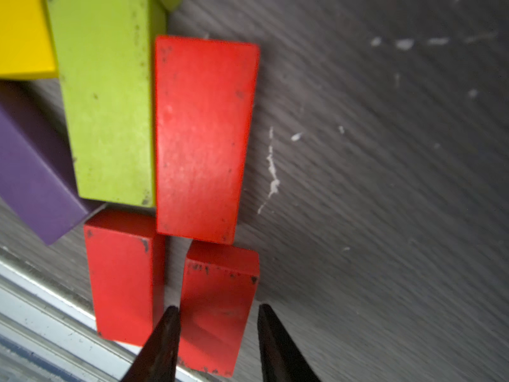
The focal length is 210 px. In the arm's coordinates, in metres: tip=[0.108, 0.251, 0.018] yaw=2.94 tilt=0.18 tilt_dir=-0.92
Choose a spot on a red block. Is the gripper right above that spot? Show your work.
Red block: at (219, 278)
Where the gripper would land: (225, 314)
Offset right in the picture ~ -0.003 m
Offset up in the picture ~ 0.023 m
Picture right, in the arm's axes = (cos(yaw), sin(yaw)) = (cos(2.94), sin(2.94)) = (-0.980, 0.200)
Picture up, in the arm's axes = (-sin(yaw), cos(yaw)) = (-0.200, -0.980)
Move = offset right * picture right + offset up * picture up = -0.003 * (-0.980, 0.200) + 0.023 * (-0.200, -0.980) = (-0.002, -0.023) m
Goal = tip + move = (0.108, 0.251) + (-0.002, -0.023) = (0.106, 0.228) m
Distance to move = sqrt((-0.002)**2 + (-0.023)**2) = 0.023 m
Lined up (within 0.02 m)? 0.023 >= 0.02, so no
